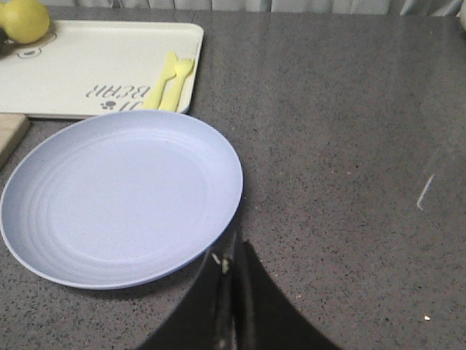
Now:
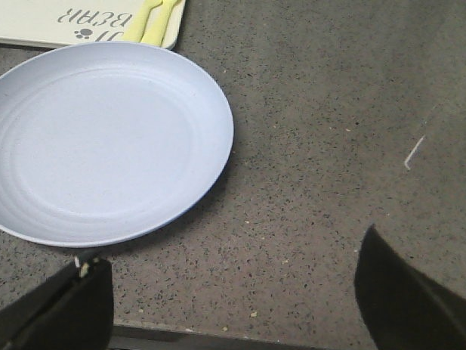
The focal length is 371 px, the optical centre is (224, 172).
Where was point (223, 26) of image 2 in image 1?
[230, 90]
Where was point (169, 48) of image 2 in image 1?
[183, 112]
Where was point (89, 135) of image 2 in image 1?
[115, 191]
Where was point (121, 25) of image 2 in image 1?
[141, 96]
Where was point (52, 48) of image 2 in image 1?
[81, 119]
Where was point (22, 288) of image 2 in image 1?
[57, 330]
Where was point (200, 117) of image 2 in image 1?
[213, 169]
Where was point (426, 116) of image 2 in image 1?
[421, 157]
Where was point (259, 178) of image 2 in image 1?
[269, 220]
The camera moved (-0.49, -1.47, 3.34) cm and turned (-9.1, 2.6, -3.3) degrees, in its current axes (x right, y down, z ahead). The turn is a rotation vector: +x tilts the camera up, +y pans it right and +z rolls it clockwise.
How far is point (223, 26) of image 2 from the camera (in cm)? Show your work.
In image 1: (230, 90)
Lens distortion: small
With the camera's turn undone = (230, 90) rotated by (9.1, -2.6, 3.3) degrees = (220, 25)
Shift in x = 220 − 223 = -3 px, too small to triangulate
Depth by eye ≈ 46.4 cm
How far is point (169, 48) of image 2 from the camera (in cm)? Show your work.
In image 1: (183, 112)
Lens distortion: small
With the camera's turn undone = (183, 112) rotated by (9.1, -2.6, 3.3) degrees = (169, 46)
Shift in y = 46 − 48 = -2 px, too small to triangulate
Depth by eye ≈ 41.8 cm
